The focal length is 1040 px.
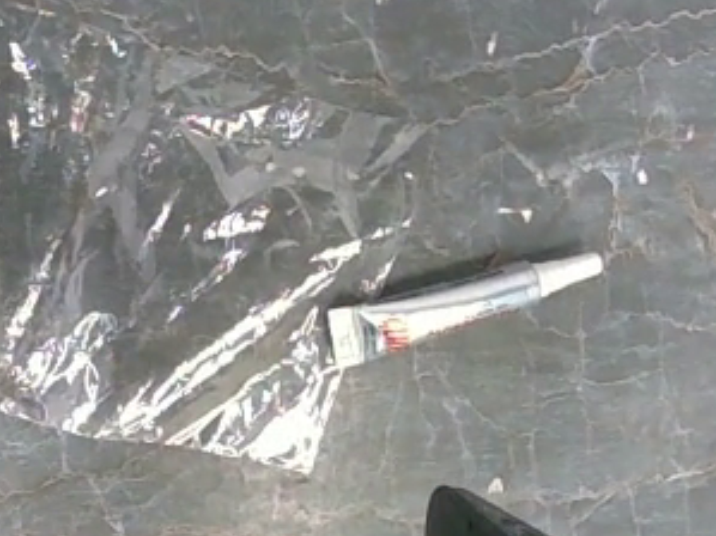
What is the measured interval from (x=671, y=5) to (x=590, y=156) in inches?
1.59

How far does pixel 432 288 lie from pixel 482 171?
32 millimetres

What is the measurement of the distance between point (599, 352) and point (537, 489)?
0.135 feet

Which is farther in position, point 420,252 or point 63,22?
point 420,252

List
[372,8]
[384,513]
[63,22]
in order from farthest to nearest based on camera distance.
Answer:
[384,513], [372,8], [63,22]

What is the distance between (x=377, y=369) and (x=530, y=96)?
7.8 cm

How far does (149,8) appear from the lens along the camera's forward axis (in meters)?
0.249

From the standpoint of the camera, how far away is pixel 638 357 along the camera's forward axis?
30.1 centimetres

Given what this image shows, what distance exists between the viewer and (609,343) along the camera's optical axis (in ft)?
0.977

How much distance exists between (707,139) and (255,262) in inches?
4.76

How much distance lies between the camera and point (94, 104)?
9.78 inches

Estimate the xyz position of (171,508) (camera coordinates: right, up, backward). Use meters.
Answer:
(-0.050, -0.065, -0.271)

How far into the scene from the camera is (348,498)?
0.935 ft

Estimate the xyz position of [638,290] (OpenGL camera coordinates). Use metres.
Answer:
(0.072, -0.007, -0.297)

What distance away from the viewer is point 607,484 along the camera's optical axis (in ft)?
1.002

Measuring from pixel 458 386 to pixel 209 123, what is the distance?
0.319 ft

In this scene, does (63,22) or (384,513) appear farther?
(384,513)

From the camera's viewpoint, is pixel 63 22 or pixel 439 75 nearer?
pixel 63 22

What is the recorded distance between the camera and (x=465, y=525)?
134 millimetres

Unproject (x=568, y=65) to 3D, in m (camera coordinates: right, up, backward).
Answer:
(0.050, 0.049, -0.281)

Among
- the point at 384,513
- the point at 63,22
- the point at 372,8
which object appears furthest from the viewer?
the point at 384,513

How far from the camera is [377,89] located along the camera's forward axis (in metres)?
0.268

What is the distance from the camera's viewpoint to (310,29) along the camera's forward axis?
0.261m
